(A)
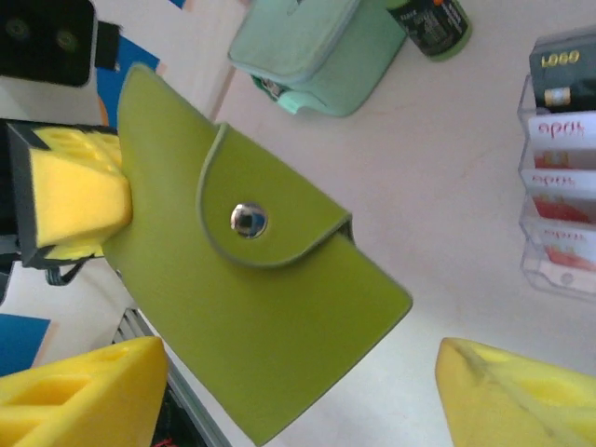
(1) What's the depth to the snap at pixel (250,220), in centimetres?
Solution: approx. 10.2 cm
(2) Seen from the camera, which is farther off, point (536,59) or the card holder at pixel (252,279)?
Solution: point (536,59)
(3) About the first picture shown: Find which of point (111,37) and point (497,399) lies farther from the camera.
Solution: point (111,37)
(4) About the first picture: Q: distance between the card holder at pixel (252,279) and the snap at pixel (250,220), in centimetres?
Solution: approx. 1.9 cm
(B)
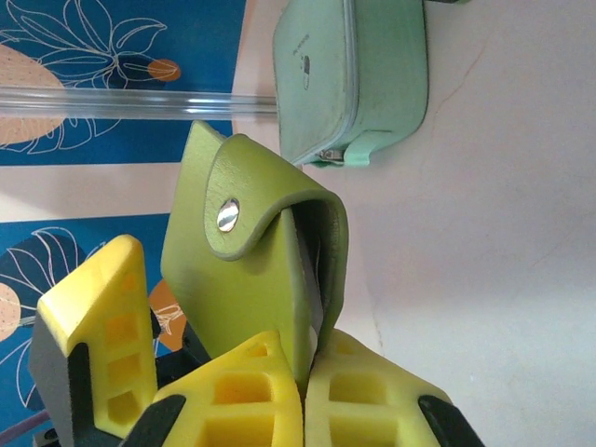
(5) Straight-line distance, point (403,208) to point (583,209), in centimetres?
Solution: approx. 19.8 cm
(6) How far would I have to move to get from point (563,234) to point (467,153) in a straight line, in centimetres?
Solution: approx. 10.6 cm
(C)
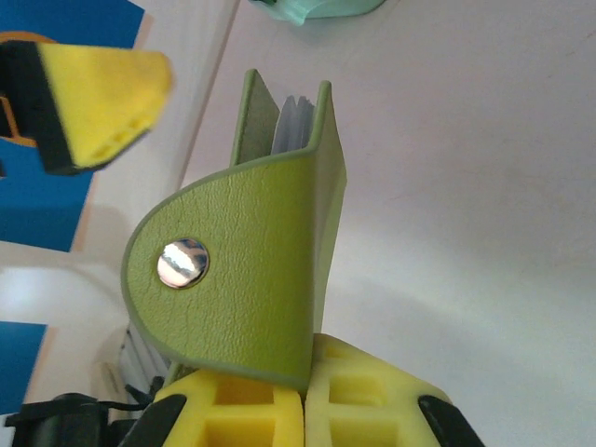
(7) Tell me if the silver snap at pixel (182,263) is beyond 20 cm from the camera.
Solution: no
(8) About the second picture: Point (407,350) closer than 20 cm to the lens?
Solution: no
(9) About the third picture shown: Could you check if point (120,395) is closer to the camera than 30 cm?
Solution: no
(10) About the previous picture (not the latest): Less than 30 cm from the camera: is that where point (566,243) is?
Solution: yes
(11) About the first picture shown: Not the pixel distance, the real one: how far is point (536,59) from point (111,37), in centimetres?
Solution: approx. 21.5 cm
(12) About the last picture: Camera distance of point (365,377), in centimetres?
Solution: approx. 7.2 cm
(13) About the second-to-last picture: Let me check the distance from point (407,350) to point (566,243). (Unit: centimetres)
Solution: approx. 23.5 cm
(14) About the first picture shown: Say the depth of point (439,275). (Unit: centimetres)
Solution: approx. 30.0 cm
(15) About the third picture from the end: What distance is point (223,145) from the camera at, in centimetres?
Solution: approx. 10.1 cm
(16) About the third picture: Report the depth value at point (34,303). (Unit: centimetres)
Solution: approx. 57.3 cm
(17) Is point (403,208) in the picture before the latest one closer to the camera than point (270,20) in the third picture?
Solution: yes
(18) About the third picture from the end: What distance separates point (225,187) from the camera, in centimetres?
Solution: approx. 10.1 cm
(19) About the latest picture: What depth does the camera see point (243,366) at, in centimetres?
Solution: approx. 6.6 cm
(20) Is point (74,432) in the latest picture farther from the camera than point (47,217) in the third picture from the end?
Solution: yes
